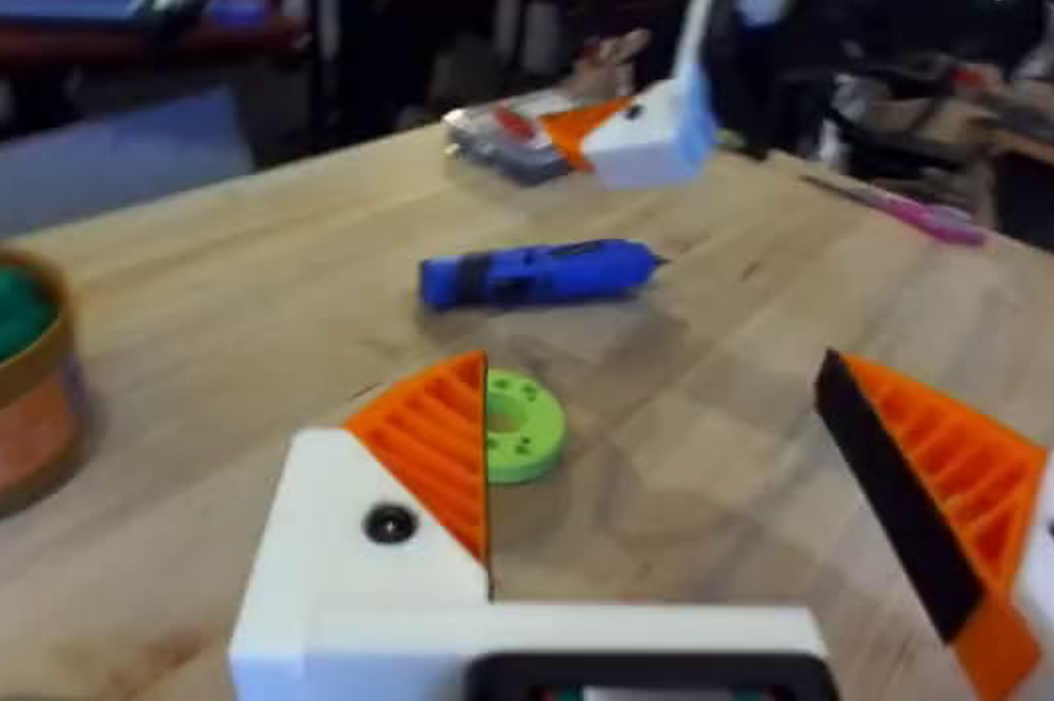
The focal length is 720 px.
1. For the lime-green disc and the blue electric screwdriver, which is farther from the camera?
the blue electric screwdriver
2. How wide must the gripper open to fit around the blue electric screwdriver?
approximately 4.5 cm
